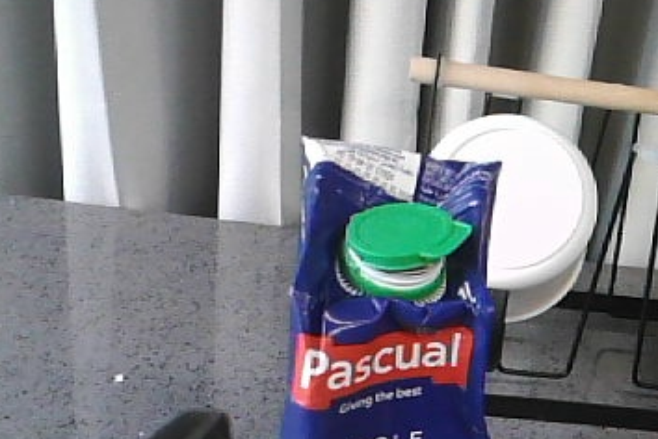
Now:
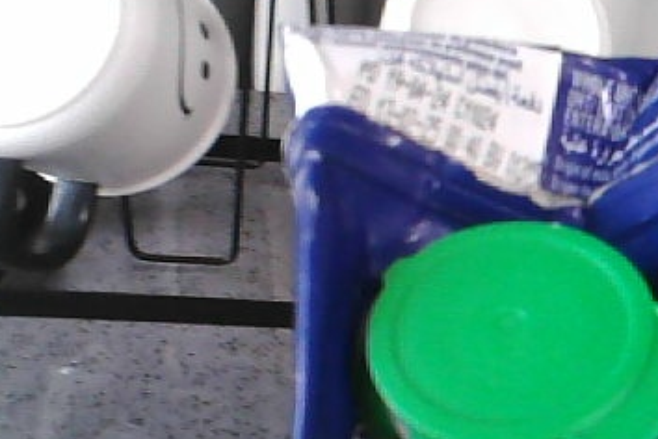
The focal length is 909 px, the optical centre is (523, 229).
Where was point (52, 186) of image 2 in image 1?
hidden
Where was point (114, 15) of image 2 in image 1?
[577, 199]
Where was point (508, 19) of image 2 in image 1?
out of view
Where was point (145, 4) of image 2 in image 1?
[591, 192]
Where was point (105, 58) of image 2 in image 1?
[572, 226]
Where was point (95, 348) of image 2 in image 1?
hidden
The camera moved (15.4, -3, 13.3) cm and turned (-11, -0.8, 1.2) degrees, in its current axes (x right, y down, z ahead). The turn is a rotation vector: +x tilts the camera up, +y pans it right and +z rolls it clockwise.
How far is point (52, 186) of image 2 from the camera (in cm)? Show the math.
Same point in image 1: hidden, so can't triangulate
Depth by eye ≈ 32.6 cm
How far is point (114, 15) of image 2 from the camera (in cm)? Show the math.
Same point in image 1: (577, 199)
Lens distortion: small
Corrected for the turn = (577, 199) rotated by (11, 0.8, -1.2) degrees = (589, 20)
Disparity in x = 589 − 114 = 475 px
Pixels from centre = 589 − 523 = 66 px
Depth = (focal length × move right − pixels from centre × move ahead) / disparity = (909 × 15.4 − 66 × 13.3) / 475 = (13998.6 − 877.8) / 475 = 13120.8 / 475 = 27.6 cm
